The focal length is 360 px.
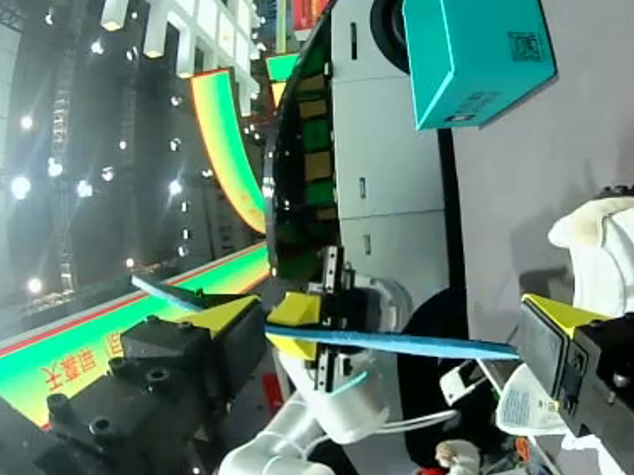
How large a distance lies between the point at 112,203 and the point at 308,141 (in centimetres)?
421.2

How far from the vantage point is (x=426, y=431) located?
273.4 cm

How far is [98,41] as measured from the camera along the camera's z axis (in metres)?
4.538

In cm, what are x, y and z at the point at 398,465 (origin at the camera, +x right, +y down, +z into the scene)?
(62.5, 220.2, 285.2)

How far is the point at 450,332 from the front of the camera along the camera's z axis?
2721mm

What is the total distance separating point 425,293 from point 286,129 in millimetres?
1701

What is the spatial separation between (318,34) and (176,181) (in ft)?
16.246

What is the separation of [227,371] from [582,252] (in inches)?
9.82

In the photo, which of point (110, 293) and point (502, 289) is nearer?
point (502, 289)

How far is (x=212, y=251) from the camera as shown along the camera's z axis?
711.4 cm

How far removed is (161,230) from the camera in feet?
20.813

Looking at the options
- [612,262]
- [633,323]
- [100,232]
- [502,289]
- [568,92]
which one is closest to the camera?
[633,323]

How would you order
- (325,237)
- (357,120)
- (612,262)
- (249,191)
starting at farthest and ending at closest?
(249,191) > (325,237) > (357,120) > (612,262)

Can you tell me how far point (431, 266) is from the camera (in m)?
2.666

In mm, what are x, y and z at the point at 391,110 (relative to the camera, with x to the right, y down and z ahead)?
(543, -944, 2512)

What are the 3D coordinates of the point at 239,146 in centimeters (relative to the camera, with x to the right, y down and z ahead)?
(-151.9, -167.4, 657.8)

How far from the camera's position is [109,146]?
5.153 meters

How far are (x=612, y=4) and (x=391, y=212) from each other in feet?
8.035

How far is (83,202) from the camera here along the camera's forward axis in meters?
4.767

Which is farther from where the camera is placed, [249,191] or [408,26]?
[249,191]

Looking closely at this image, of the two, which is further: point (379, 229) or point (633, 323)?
point (379, 229)

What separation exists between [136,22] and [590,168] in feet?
23.661

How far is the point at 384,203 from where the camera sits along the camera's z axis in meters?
2.617
